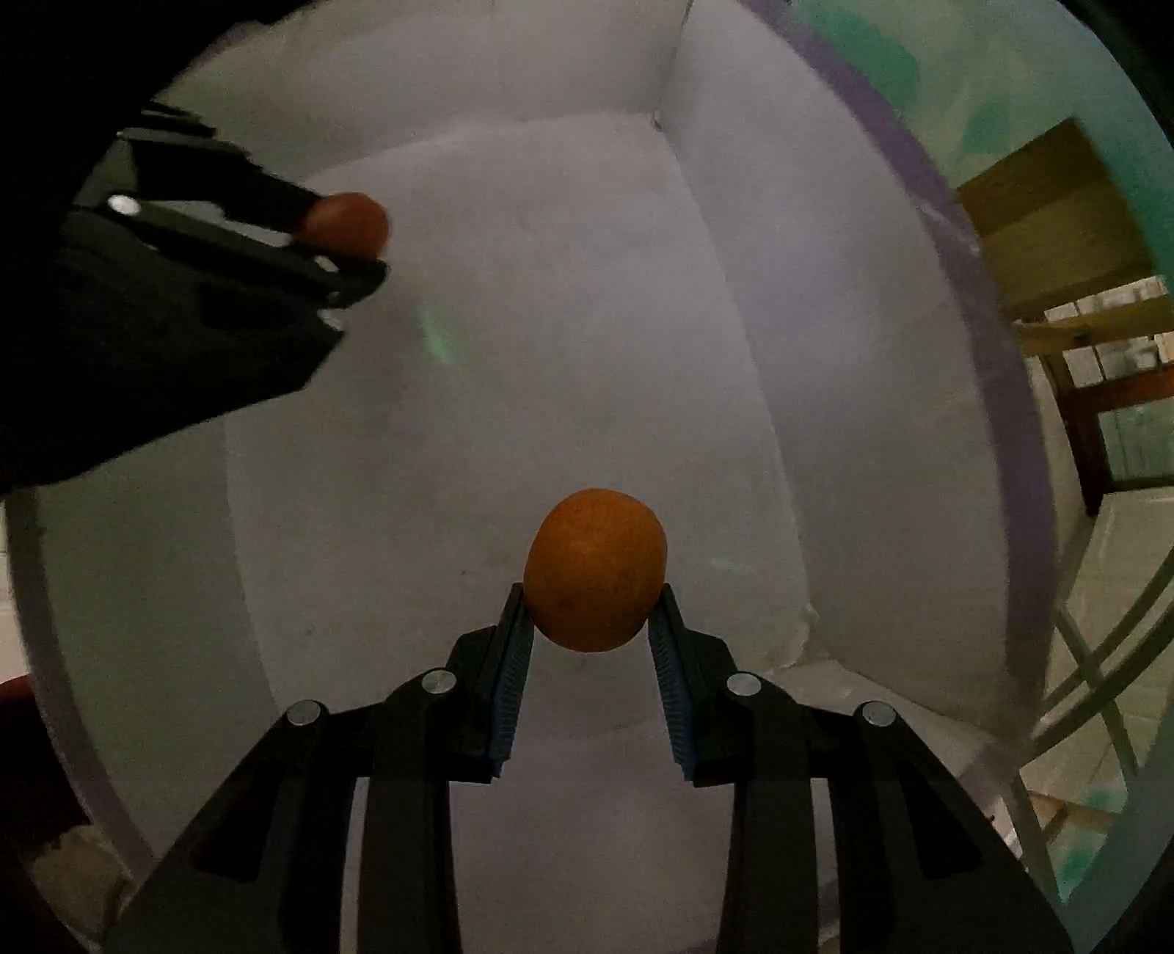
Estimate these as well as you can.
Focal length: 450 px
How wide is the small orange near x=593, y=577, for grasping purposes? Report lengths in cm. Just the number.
3.3
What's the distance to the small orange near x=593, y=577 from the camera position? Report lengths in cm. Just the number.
10.2
